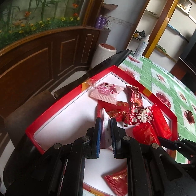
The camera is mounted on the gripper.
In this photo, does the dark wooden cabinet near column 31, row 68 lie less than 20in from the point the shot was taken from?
No
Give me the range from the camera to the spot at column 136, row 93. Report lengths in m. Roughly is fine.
0.22m
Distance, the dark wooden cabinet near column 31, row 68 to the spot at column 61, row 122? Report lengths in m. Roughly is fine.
0.76m
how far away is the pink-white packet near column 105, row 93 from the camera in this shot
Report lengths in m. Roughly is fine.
0.18m
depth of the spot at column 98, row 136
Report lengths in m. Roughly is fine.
0.08m
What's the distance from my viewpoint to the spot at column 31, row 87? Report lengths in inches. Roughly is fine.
29in
